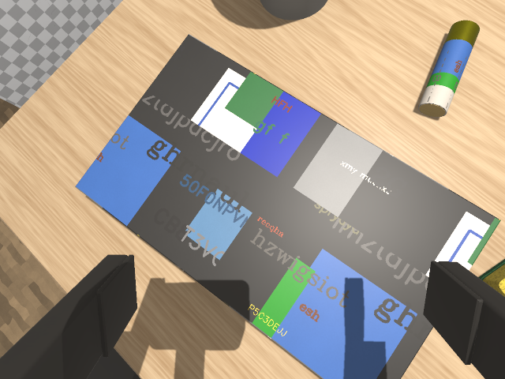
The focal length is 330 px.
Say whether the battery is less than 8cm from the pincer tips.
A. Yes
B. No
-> B.
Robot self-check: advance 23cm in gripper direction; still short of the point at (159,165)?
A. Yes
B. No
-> B.
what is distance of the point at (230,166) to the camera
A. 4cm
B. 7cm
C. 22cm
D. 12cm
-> C.
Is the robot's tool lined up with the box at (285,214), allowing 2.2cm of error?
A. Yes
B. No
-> A.
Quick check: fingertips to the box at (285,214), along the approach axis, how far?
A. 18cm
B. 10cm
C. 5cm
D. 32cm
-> B.
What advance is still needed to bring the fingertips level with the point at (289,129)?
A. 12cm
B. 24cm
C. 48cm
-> A.
